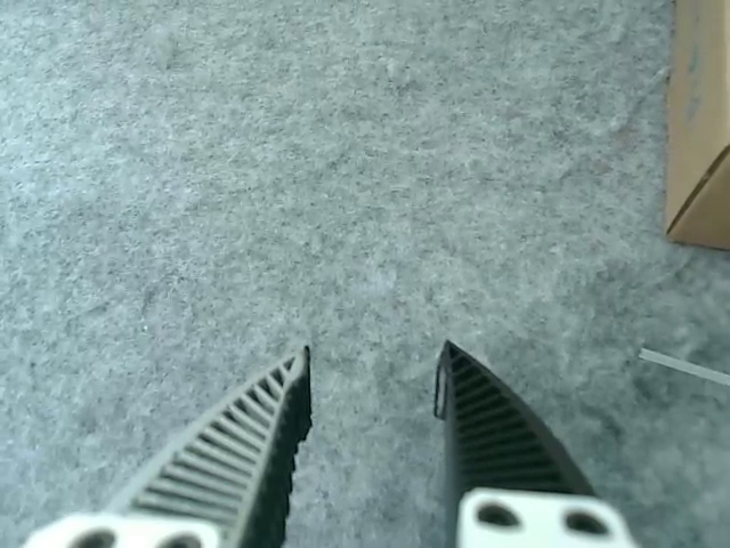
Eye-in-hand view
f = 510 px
From this vantage point, how far off is point (712, 483), in centimetres?

Relative to the camera, point (712, 483) sits at a depth of 15 cm.

depth from camera for the thin tube at (683, 365)
Report lengths in centimetres.

The distance between the lens and the thin tube at (683, 365) is 17 cm.

Let me know whether point (249, 171) is farther from the camera than 10 cm.

Yep.

Is point (492, 48) farther from the camera than point (719, 78)?

Yep.

Estimate the distance between the camera and point (606, 23). Report lengths in centimetres.

Point (606, 23) sits 25 cm from the camera.

